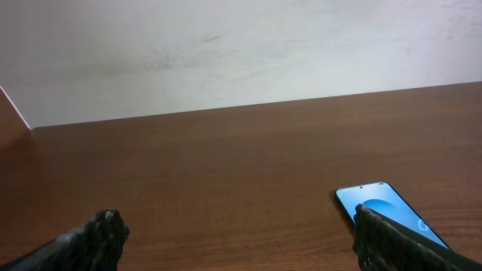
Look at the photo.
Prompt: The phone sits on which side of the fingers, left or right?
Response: Pretty sure it's right.

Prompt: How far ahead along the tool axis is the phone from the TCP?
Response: Approximately 177 mm.

